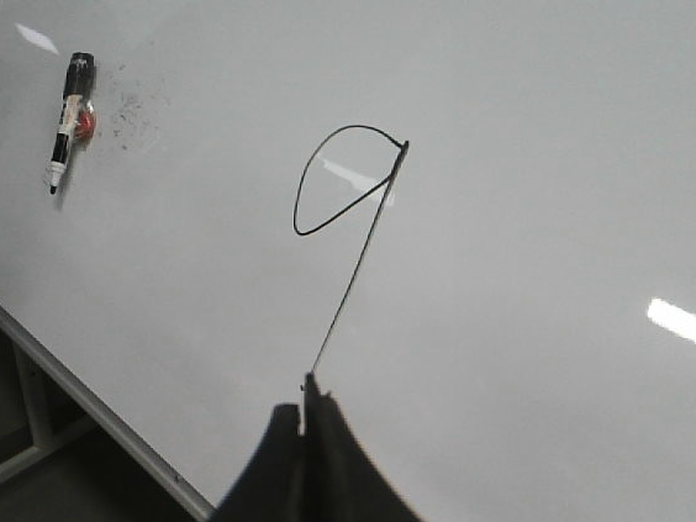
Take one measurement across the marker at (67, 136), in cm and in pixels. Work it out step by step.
Real size ≈ 12.7 cm
Opposite edges: (59, 182), (83, 53)
Size in the image = sqrt((83 - 59)^2 + (182 - 53)^2) = 131 px
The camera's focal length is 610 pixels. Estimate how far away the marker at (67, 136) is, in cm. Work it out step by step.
Depth = focal length * real size / size in the image = 610 * 12.7 / 131 = 59.1 cm
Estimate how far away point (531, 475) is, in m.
0.367
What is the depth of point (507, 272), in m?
0.386
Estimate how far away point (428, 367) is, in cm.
40.8
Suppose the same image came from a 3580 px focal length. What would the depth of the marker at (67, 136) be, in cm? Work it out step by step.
Depth = focal length * real size / size in the image = 3580 * 12.7 / 131 = 347.1 cm
